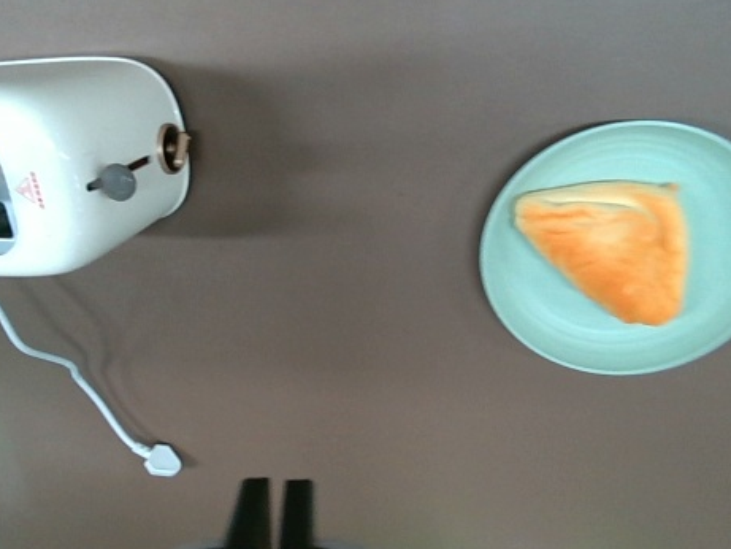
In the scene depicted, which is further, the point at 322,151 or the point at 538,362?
the point at 538,362

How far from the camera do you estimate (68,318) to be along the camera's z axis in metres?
0.61

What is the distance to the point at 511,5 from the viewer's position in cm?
41.9

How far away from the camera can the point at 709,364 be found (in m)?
0.50

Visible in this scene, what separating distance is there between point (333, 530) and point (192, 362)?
0.24 m

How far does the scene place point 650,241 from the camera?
0.43 meters

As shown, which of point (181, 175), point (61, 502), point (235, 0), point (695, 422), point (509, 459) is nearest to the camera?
point (235, 0)

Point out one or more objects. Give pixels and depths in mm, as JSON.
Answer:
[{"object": "plug", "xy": [165, 460], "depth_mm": 659}, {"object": "cream-white toaster", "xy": [2, 161], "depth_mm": 357}, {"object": "toaster button", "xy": [118, 184], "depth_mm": 373}]

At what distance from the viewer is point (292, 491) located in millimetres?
150

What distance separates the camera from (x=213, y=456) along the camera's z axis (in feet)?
2.13

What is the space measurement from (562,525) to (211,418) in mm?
363

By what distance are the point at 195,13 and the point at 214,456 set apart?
1.446 ft

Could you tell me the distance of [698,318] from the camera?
47.4 centimetres

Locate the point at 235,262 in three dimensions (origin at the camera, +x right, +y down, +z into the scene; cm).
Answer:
(-11.8, -1.1, 54.4)

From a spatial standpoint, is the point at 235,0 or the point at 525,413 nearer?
the point at 235,0

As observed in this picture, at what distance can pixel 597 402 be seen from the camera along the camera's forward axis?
0.53 meters

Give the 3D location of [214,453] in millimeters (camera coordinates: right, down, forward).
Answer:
(-163, 193, 646)

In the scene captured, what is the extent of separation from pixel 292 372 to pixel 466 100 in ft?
0.96
